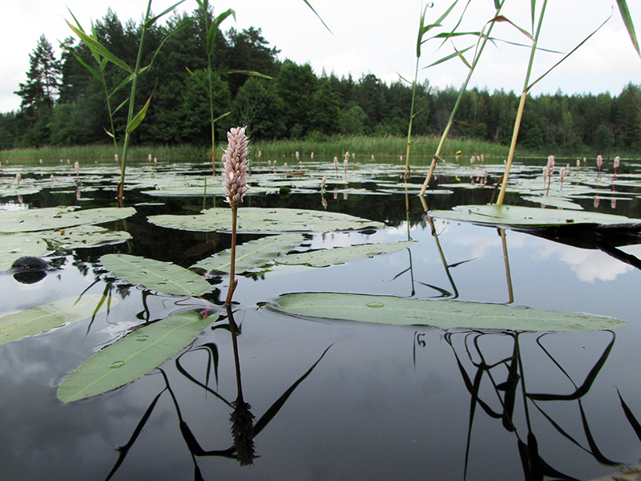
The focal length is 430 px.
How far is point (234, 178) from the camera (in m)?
0.146
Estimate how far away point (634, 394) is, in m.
0.116
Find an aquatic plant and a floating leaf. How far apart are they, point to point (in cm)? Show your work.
Aquatic plant: pixel (234, 186), depth ≈ 14.6 cm
Floating leaf: pixel (433, 312), depth ≈ 15.2 cm
Gap across the image ≈ 8.2 cm
Depth gap = 15.2 - 14.6 = 0.6 cm
Straight-line distance = √(gap across the image² + depth gap²) = √(8.2² + 0.6²) = 8.2 cm
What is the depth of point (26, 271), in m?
0.215
